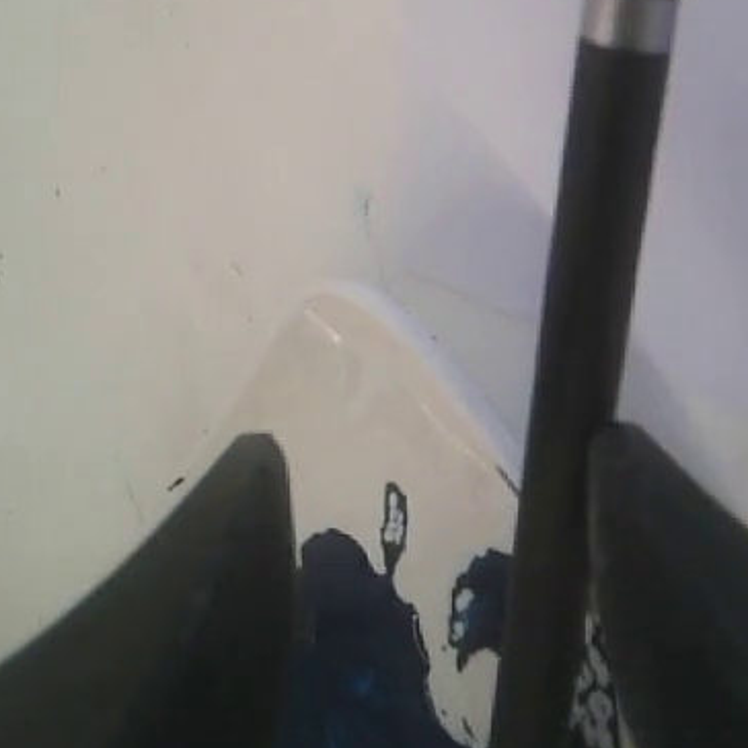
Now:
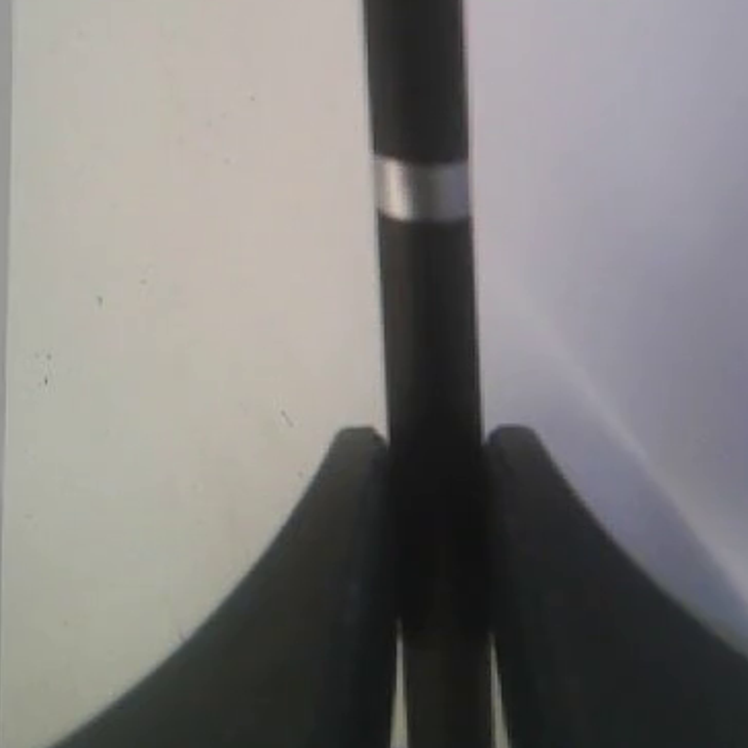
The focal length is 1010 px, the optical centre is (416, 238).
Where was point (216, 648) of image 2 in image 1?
on the gripper
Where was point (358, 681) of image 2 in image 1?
on the gripper
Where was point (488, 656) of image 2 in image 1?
on the gripper
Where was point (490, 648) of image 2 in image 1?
on the gripper
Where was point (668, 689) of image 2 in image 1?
on the gripper
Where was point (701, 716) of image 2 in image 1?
on the gripper
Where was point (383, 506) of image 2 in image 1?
on the gripper
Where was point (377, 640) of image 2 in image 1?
on the gripper
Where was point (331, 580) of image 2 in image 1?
on the gripper
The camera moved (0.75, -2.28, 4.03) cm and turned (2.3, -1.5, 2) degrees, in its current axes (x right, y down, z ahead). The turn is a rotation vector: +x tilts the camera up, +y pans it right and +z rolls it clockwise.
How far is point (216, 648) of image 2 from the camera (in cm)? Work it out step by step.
Match in image 1: it moves with the camera, so can't triangulate
Estimated depth: about 7.7 cm
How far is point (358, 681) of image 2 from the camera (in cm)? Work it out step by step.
Match in image 1: it moves with the camera, so can't triangulate
Estimated depth: about 8.4 cm
